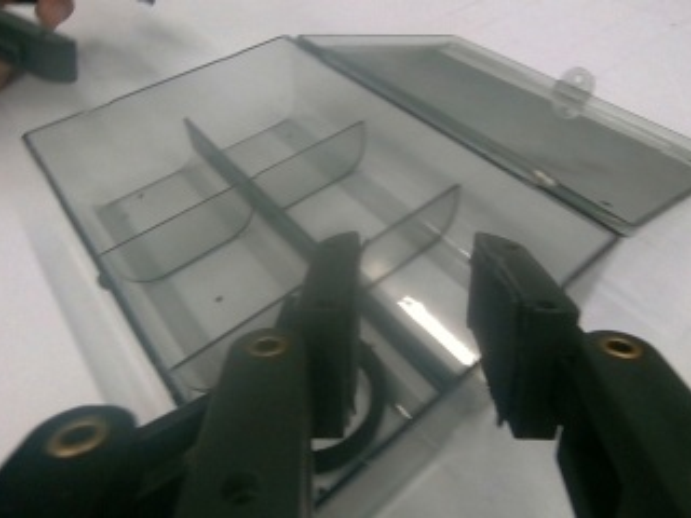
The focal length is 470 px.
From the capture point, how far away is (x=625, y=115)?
0.240 meters

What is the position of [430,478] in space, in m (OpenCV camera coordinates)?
(0.025, 0.064, 0.134)

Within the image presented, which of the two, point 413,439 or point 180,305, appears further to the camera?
point 180,305

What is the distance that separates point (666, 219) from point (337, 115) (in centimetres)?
15.4

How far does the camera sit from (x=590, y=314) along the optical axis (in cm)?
16.4

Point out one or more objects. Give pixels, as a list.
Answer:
- ring (355, 439)

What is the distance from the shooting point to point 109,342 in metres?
0.180

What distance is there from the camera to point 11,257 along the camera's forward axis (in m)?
0.212

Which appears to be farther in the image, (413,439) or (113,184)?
(113,184)

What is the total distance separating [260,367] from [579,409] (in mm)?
46

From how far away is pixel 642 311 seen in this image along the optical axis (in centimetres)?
16.3

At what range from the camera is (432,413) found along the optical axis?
146 mm

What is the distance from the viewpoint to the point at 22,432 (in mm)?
160

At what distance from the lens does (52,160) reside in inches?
7.89

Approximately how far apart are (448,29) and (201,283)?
0.812 ft

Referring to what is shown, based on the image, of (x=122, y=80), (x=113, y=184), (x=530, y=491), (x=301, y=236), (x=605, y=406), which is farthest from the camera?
(x=122, y=80)

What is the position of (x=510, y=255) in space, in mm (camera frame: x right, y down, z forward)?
(32, -1, 89)

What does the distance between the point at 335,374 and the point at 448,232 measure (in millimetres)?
127
